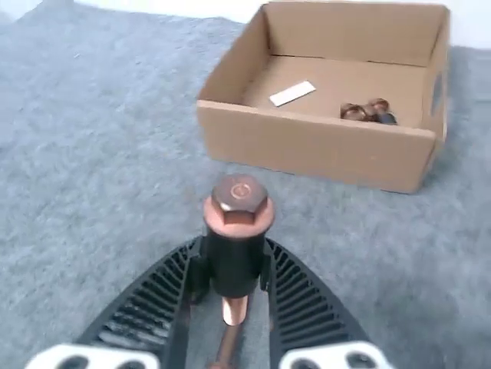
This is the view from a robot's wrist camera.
Q1. I'm curious how wide the bolt at pixel (x=239, y=197) is.
A1. Approximately 1.8 centimetres

Q2. Tell me which of the white label at pixel (x=304, y=88) and the bolt at pixel (x=239, y=197) is more distant from the lens.
A2. The white label

Q3. What's the depth to the cardboard box at pixel (x=360, y=51)?
A3. Approximately 39.6 centimetres

